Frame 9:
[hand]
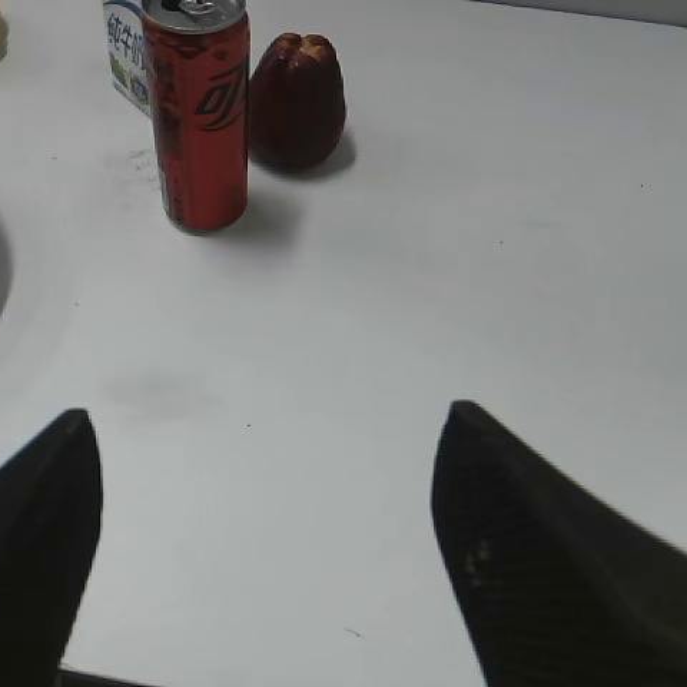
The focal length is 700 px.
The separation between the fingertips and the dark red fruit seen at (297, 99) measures 360 mm.
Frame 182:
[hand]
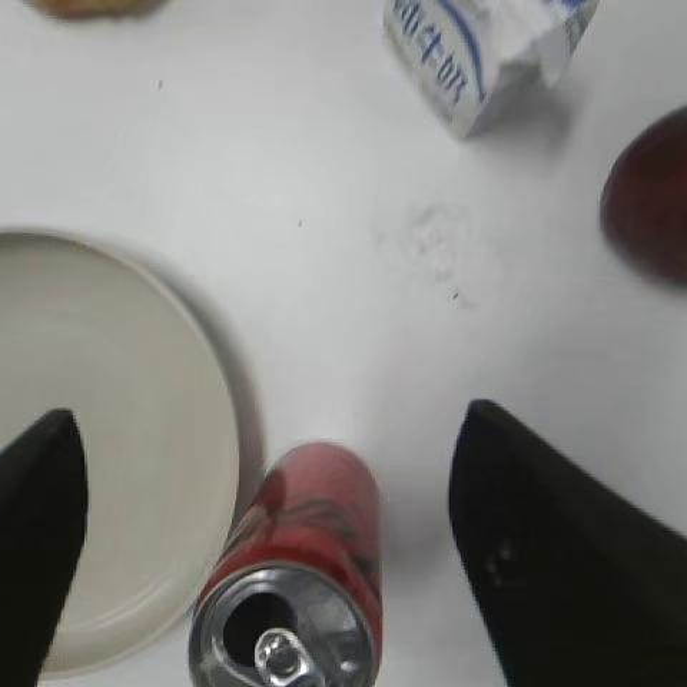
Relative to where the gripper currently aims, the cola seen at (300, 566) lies 8 mm right and 66 mm down.
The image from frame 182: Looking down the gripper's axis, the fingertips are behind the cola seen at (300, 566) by 45 mm.
